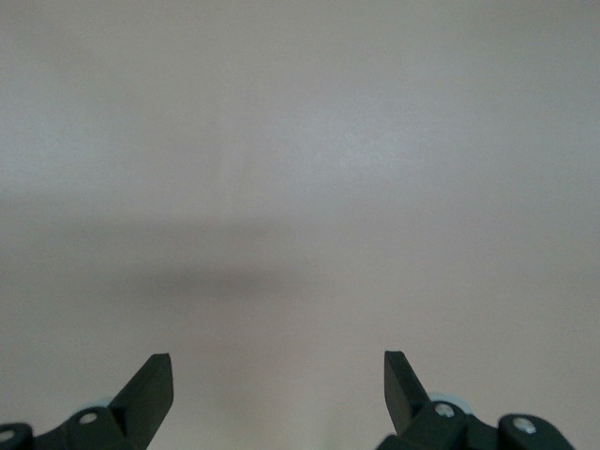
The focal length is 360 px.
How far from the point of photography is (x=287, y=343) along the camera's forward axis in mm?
635

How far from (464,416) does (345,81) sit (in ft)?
1.817

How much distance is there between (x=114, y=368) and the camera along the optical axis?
0.638 metres

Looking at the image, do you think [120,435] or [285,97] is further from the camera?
[285,97]

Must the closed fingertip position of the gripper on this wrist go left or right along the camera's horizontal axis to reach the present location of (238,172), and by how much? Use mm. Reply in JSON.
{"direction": "left", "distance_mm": 94}

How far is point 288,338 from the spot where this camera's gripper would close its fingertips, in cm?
49.0

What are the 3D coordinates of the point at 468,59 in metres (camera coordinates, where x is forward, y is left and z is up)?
(0.572, -0.264, 0.266)

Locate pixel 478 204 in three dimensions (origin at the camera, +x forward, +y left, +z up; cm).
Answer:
(60.4, -29.5, 3.6)

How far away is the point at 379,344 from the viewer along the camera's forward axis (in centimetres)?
63.6

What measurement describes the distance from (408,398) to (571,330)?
0.694 meters

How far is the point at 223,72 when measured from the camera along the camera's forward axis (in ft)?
1.880

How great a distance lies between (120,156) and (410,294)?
0.537 m

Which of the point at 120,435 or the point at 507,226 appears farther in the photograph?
the point at 507,226

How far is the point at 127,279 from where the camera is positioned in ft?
2.025

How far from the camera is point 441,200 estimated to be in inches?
23.74

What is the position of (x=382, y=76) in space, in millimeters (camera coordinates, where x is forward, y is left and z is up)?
(575, -128, 239)

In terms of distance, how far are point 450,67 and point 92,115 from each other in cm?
58.0

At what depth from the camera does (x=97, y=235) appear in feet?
1.990

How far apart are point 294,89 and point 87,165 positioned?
361 millimetres

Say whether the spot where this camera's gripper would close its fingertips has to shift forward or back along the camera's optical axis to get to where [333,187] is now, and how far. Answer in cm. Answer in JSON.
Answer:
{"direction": "forward", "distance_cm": 43.5}

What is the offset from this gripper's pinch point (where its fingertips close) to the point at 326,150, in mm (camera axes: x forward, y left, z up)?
(427, -50, 183)

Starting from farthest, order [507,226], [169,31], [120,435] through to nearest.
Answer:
1. [507,226]
2. [169,31]
3. [120,435]

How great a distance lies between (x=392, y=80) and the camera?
0.576 metres

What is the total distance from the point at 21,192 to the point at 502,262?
81.7 centimetres

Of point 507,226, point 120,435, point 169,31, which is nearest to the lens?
point 120,435

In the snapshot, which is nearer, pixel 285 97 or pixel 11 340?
pixel 285 97

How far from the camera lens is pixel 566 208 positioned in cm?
60.5
